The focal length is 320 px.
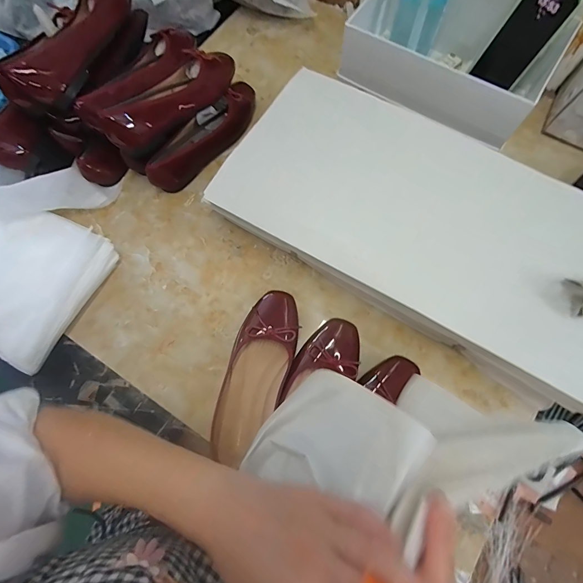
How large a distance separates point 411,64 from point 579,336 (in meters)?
0.500

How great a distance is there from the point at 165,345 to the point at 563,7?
2.479 ft

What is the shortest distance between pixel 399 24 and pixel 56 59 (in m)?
0.548

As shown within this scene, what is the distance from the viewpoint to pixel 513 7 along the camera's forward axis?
49.3 centimetres

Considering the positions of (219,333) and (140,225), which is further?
(140,225)

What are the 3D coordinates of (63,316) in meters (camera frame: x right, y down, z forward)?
(-0.312, 0.035, 0.441)

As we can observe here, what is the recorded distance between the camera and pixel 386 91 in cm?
59.7

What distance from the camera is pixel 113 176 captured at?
0.529m

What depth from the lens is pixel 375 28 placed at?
596 mm

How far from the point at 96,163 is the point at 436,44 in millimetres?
629

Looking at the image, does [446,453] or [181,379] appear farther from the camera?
[181,379]

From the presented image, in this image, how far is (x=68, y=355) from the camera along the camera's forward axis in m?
0.471

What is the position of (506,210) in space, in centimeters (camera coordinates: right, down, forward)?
(29.7, -11.2, 44.5)

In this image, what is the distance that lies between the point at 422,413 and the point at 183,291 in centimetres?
36.2

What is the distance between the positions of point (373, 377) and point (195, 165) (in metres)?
0.430

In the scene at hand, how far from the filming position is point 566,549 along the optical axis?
1.290 ft

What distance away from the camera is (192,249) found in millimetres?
505

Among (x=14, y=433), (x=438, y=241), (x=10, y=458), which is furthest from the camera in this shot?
(x=438, y=241)

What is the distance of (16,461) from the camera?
244mm

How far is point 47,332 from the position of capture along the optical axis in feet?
1.435

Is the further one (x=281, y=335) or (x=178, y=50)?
(x=178, y=50)

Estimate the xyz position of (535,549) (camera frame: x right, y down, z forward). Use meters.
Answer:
(0.302, 0.320, 0.395)

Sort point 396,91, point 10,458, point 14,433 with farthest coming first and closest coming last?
point 396,91, point 14,433, point 10,458
